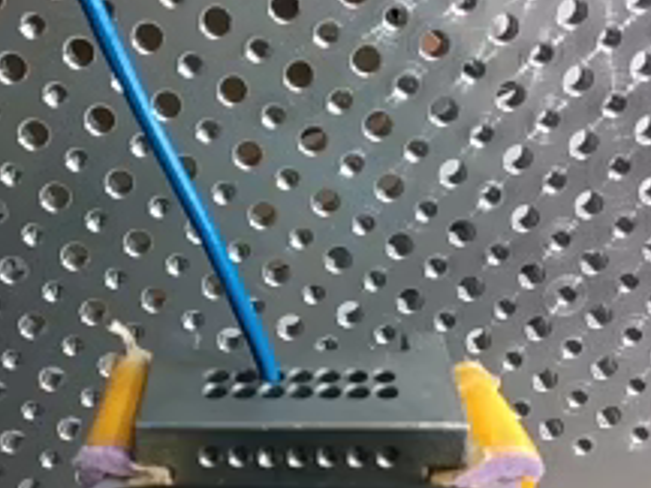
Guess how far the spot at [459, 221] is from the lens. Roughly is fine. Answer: 29 centimetres
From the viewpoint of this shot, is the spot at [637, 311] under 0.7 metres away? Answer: yes
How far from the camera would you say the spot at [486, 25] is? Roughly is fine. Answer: 26 centimetres
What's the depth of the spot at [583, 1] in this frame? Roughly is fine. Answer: 27 centimetres
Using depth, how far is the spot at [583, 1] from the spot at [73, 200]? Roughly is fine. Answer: 16 centimetres
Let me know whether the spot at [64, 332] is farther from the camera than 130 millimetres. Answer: yes
